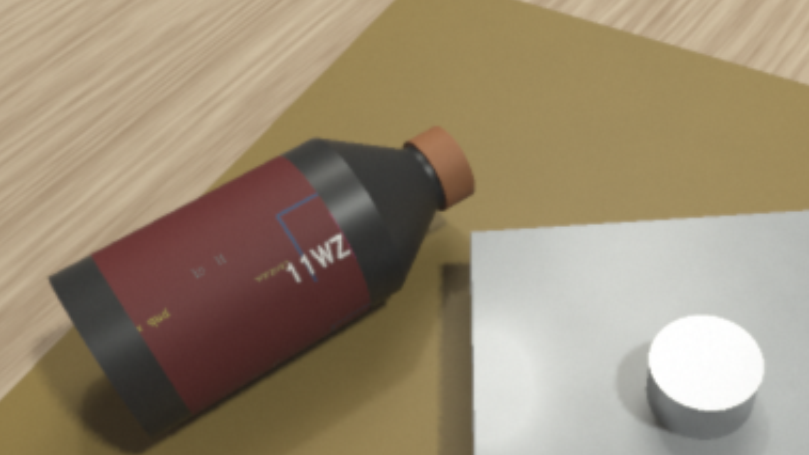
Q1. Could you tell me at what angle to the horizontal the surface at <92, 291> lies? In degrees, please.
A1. 4 deg

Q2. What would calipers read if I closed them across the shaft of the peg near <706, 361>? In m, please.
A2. 0.034m

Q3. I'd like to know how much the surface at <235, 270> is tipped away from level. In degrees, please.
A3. 35 deg

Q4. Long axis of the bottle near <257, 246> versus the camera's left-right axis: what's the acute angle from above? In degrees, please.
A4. 33 deg

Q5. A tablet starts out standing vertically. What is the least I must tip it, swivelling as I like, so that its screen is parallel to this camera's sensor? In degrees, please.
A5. 48 deg

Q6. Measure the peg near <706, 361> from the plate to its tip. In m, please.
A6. 0.018m

